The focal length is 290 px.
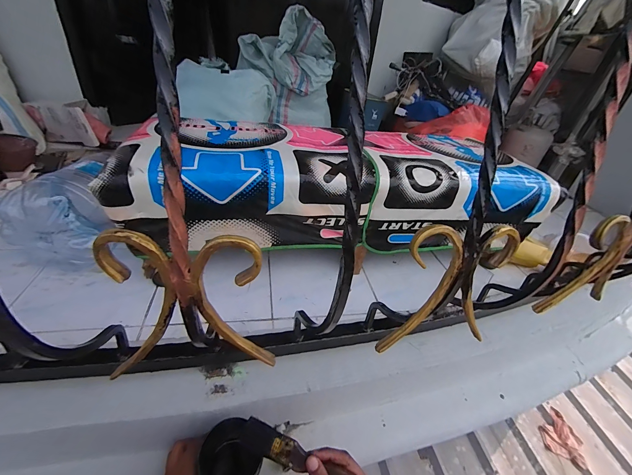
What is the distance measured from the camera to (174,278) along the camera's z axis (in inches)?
8.59

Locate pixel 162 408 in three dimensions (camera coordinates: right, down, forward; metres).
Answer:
(-0.233, 0.259, 0.434)

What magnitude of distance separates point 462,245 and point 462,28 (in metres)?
1.993

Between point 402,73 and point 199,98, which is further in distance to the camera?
point 402,73

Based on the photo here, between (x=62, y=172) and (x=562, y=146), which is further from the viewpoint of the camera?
(x=562, y=146)

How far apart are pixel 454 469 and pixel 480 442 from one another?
22.1 centimetres

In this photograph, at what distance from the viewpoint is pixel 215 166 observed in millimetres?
632

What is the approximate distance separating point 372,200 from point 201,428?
589 millimetres

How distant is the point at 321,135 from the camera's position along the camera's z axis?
0.913 m

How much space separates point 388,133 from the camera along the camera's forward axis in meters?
1.045

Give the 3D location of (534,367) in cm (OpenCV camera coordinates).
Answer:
(53.8, 32.0, 70.4)

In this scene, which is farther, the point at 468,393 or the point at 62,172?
the point at 62,172

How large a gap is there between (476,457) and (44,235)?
1.956 metres

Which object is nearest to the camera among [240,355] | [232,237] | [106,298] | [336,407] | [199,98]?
[232,237]

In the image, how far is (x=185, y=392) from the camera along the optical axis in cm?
45.2

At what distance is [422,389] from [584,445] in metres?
1.686

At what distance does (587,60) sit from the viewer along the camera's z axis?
76.24 inches

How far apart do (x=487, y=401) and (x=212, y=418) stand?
59.8 cm

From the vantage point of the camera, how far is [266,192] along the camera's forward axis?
25.96 inches

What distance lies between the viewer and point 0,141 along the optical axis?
3.440 feet

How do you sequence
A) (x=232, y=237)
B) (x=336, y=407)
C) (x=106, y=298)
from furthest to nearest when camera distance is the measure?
(x=106, y=298)
(x=336, y=407)
(x=232, y=237)

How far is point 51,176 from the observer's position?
746 mm

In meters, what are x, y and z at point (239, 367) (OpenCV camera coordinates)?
(-0.132, 0.223, 0.491)
